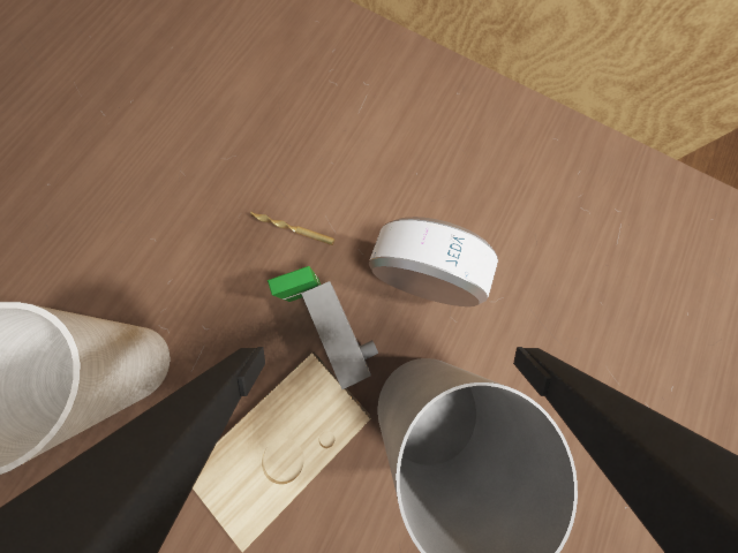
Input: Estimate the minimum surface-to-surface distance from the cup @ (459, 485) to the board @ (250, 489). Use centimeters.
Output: around 0.6 cm
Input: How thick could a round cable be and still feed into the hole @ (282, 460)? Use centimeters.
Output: around 3.0 cm
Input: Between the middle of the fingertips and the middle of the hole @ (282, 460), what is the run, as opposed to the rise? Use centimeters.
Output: around 10.7 cm
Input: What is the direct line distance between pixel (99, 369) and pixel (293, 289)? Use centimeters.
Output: around 11.0 cm
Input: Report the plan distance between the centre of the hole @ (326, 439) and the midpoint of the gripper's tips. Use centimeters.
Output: around 7.9 cm
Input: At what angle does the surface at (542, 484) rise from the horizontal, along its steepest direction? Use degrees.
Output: around 90 degrees
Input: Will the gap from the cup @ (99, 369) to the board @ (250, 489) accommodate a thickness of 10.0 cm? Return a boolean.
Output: false
